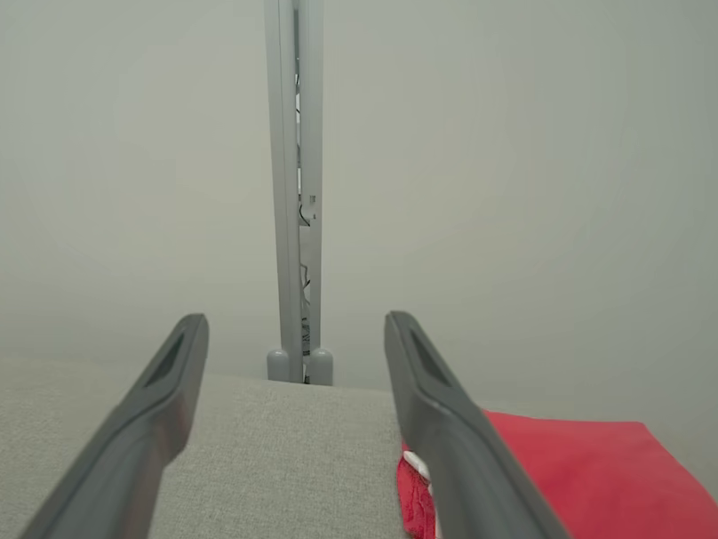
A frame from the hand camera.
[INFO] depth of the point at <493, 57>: 0.58 metres
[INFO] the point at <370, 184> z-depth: 0.65 metres
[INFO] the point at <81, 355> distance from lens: 0.77 metres
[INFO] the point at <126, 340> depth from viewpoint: 0.76 metres
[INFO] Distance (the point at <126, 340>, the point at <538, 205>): 0.71 metres
